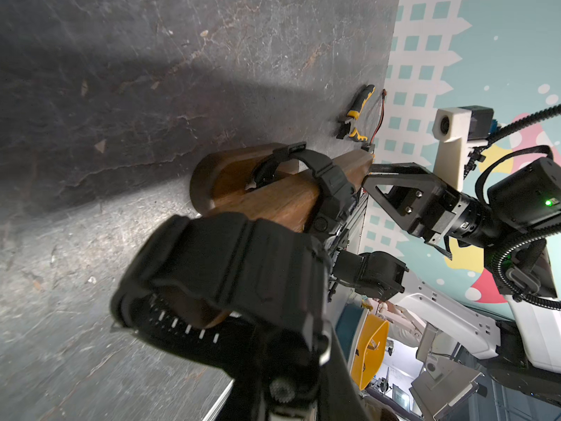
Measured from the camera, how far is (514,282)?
11.22 inches

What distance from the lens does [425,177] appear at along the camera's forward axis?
0.870 feet

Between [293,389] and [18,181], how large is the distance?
127 mm

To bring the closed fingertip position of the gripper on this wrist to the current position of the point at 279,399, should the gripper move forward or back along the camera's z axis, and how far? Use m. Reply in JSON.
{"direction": "back", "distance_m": 0.035}

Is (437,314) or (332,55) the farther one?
(437,314)

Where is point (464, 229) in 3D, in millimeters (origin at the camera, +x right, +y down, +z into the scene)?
(237, 23, 292)

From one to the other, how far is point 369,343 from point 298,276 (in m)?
0.859

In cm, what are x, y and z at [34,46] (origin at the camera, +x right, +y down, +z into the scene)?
(-9.4, -5.9, 9.3)

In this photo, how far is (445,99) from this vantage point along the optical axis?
1.860ft

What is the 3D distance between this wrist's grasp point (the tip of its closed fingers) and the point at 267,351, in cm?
3.4

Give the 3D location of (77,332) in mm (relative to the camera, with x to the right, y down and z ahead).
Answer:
(-109, 61, 134)

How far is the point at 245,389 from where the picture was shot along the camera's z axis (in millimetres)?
62

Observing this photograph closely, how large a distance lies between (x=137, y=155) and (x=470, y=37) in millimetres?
716

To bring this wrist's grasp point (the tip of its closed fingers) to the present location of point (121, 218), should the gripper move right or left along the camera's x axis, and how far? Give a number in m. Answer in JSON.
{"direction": "left", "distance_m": 0.094}

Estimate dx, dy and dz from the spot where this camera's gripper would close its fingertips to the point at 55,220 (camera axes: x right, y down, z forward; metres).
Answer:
(-0.108, -0.044, 0.017)

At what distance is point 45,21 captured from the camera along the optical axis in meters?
0.094

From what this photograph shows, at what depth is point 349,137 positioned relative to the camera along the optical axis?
0.445 m

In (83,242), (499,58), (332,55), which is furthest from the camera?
(499,58)

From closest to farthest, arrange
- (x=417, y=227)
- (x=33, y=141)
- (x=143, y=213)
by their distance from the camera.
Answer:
(x=33, y=141), (x=143, y=213), (x=417, y=227)

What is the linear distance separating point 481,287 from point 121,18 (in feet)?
3.035

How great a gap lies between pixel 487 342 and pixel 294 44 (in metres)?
0.558

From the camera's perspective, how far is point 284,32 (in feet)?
0.690

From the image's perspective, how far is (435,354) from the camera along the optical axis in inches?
31.71

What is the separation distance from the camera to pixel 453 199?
0.847 ft

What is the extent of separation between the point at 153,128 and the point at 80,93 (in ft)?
0.113

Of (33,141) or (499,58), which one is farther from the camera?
(499,58)

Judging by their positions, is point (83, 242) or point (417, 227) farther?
point (417, 227)
